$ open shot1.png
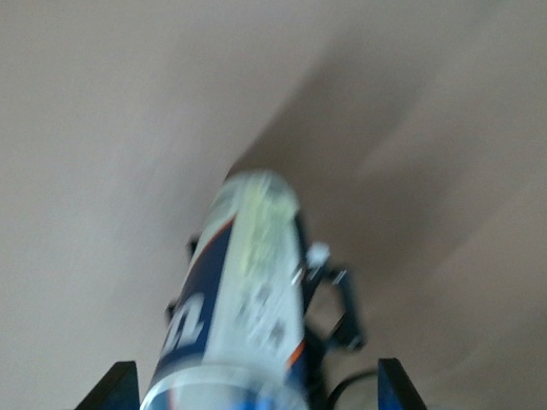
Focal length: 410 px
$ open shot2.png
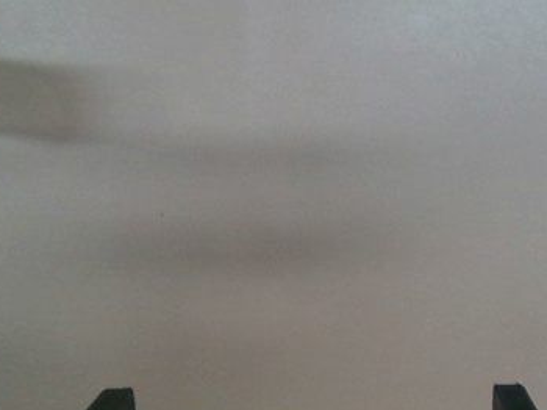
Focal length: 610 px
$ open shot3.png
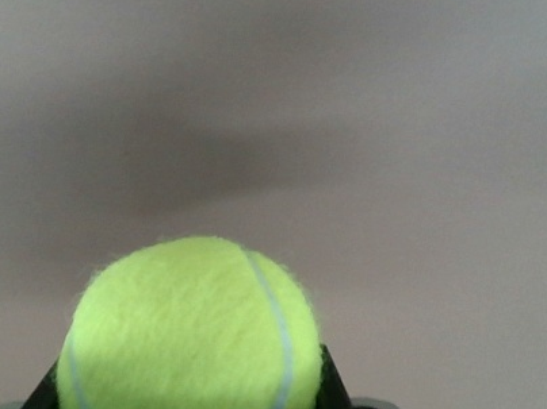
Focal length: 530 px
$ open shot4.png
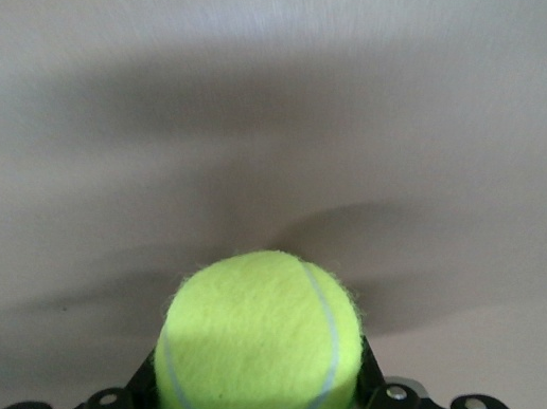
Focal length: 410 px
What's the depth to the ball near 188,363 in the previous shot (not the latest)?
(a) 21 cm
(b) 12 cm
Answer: b
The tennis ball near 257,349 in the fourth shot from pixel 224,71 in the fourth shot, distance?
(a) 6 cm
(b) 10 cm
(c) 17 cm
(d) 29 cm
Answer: b
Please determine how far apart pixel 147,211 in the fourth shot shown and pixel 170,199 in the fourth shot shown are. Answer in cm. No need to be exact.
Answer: 1 cm
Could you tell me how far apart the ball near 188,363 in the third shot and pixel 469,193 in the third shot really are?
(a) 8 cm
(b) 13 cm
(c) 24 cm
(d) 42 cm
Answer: c
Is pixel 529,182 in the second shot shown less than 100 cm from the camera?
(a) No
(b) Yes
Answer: b
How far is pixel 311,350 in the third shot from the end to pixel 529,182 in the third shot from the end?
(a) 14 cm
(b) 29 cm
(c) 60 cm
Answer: b
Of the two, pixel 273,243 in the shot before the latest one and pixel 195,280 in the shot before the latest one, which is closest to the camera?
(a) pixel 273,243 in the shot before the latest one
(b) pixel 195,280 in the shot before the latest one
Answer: b
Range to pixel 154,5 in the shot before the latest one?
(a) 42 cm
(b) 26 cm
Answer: b
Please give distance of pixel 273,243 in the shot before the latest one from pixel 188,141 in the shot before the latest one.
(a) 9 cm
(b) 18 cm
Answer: a
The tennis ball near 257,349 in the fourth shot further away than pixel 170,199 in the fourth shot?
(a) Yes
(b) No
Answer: b
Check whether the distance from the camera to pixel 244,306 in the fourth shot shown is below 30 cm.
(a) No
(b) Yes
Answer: b
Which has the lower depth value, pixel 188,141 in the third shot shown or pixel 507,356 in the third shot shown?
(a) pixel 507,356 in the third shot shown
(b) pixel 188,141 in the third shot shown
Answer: b
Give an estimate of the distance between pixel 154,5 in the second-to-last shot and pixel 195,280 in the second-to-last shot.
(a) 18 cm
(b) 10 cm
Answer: a
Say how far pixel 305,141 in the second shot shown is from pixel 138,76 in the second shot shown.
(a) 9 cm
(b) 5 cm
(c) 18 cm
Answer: c
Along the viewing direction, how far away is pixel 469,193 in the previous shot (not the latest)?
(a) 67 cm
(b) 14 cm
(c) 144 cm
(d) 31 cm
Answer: d
